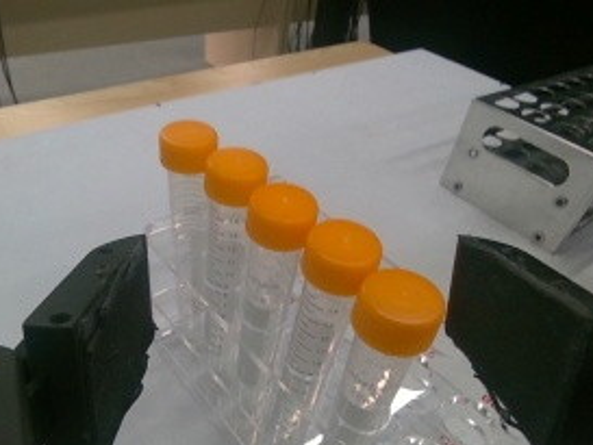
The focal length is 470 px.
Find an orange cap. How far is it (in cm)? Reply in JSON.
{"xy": [396, 313], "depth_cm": 11.0}
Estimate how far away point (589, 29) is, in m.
0.921
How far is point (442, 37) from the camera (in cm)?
125.6
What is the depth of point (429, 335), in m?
0.111
